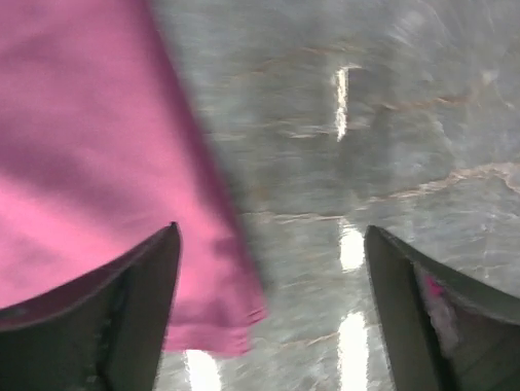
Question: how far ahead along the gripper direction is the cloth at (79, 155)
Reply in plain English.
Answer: The fingertips would draw level with the cloth after a forward move of 44mm.

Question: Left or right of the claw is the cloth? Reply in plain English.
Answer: For alignment with the cloth, the direction of travel is left.

